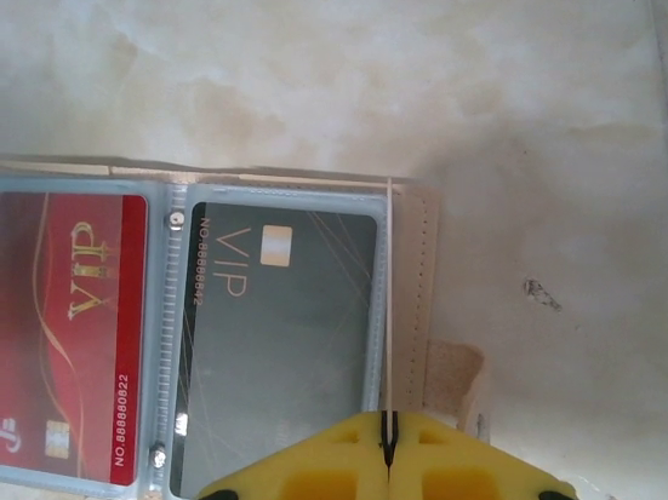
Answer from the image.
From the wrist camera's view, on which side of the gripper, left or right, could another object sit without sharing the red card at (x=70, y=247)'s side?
right

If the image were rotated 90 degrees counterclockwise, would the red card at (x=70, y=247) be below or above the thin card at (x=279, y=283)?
below

